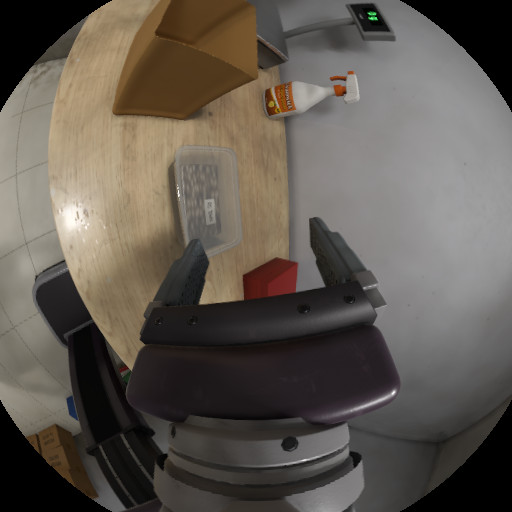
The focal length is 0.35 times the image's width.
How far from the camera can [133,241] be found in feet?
0.767

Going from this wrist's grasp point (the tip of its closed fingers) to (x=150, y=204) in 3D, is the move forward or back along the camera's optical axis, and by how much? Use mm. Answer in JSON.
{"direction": "forward", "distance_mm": 91}

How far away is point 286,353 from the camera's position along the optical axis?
4.7 centimetres

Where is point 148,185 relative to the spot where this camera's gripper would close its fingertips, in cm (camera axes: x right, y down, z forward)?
(-17.2, -10.0, 7.9)

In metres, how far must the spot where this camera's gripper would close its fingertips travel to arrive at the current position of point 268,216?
0.374

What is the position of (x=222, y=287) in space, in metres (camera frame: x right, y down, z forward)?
(-0.081, 0.076, 0.419)

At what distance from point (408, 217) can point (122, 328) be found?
28.18 inches

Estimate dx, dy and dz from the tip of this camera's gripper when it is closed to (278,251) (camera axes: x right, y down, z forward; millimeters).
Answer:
(77, -3, 445)

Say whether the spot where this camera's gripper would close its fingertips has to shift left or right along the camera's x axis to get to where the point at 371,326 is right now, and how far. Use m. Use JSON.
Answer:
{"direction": "right", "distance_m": 0.038}

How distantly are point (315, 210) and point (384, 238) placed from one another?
0.240 metres

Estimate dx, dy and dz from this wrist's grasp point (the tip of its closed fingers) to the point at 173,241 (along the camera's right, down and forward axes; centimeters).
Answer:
(-14.8, -1.3, 14.1)

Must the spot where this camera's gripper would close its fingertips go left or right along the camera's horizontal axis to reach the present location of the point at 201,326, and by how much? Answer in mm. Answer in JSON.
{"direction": "left", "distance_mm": 20}

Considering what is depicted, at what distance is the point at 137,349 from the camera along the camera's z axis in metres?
0.256

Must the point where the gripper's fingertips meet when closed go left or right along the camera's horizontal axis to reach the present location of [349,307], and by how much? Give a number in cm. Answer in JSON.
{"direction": "right", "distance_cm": 3.3}

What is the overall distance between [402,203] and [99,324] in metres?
0.733

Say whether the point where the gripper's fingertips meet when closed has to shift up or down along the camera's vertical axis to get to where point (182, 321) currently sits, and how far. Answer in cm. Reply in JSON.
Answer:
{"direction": "down", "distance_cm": 3.9}

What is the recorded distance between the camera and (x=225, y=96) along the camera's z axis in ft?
0.930

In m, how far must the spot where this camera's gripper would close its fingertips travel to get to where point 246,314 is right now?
0.097

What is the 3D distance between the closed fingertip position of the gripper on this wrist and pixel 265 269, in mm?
353

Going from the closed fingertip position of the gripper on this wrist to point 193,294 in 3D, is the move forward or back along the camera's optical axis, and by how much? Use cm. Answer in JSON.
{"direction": "back", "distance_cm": 3.2}
